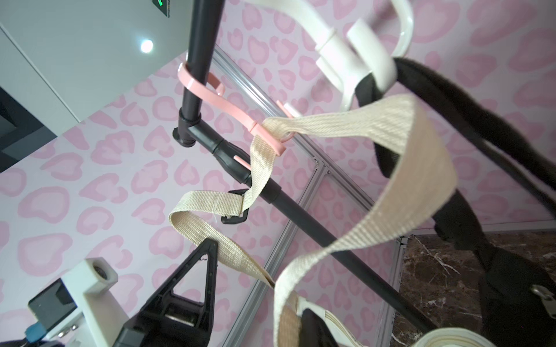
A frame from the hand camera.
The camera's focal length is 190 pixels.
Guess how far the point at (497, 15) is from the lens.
Relative to the camera, the point at (497, 15) sits at a depth of 301 millimeters.

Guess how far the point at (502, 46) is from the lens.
Relative to the camera, the point at (502, 46) sits at a depth of 309 millimeters.

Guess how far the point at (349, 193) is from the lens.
Relative to the camera, the point at (349, 193) sits at a depth of 685 millimeters.

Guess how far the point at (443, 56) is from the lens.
Relative to the camera, the point at (443, 56) sits at a depth of 362 millimeters.

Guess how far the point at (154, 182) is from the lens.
Relative to the camera, the point at (154, 182) sits at a depth of 527 millimeters.

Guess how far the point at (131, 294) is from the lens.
Relative to the camera, the point at (131, 294) sits at a depth of 455 millimeters.

